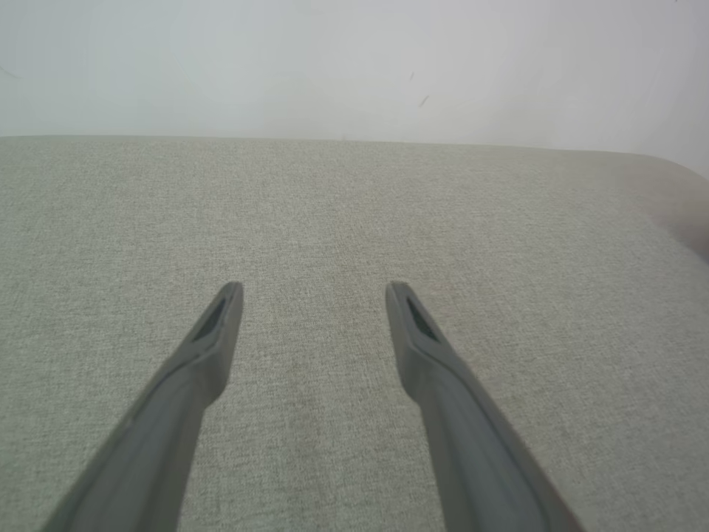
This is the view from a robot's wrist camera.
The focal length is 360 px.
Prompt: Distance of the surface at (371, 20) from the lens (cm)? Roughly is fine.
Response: 46 centimetres.

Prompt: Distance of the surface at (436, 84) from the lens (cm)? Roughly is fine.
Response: 56 centimetres.

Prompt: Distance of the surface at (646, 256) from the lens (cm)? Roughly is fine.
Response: 32 centimetres.

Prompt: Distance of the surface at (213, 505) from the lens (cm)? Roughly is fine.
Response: 14 centimetres.

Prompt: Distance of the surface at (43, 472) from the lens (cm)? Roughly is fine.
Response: 13 centimetres.

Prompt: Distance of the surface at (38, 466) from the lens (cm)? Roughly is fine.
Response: 13 centimetres.

